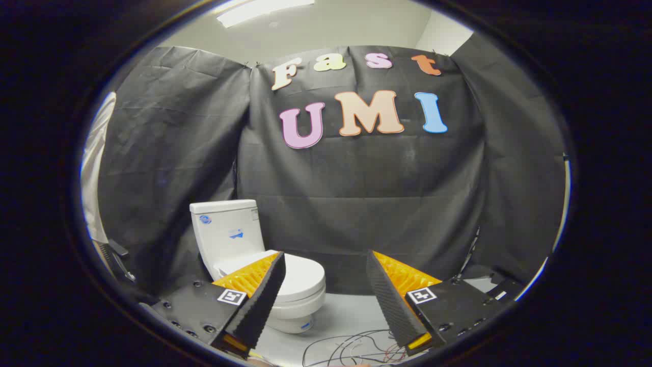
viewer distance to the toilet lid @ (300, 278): 0.49 meters.
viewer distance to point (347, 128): 0.83 meters.
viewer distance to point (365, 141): 0.82 meters.
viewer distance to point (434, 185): 0.76 meters.
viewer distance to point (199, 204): 0.53 meters.
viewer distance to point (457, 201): 0.72 meters.
